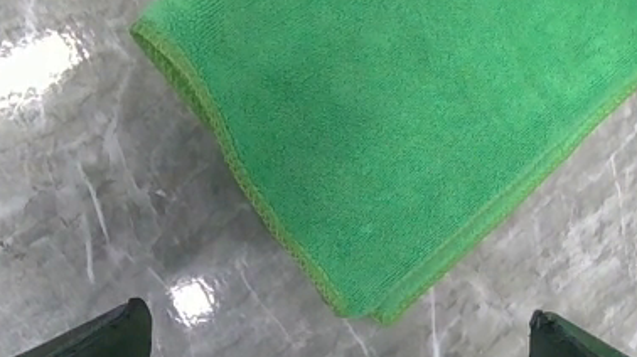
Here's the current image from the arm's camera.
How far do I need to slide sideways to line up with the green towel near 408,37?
right by 2.1 cm
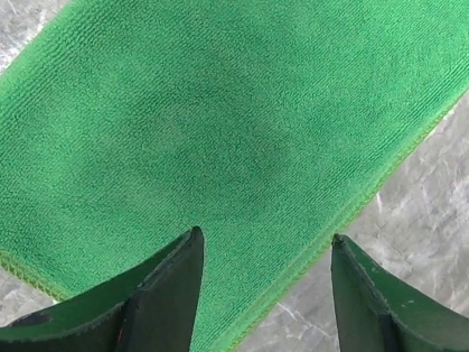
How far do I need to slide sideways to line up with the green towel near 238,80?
left by 1.3 cm
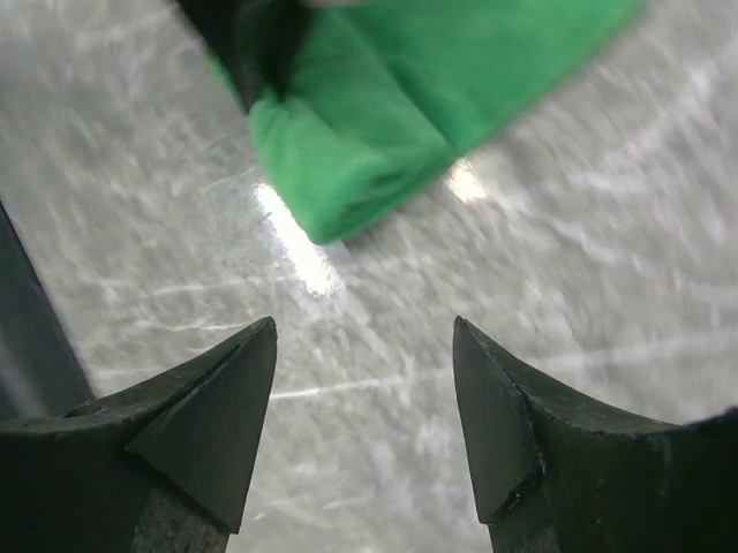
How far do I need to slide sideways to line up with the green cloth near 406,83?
right by 2.1 cm
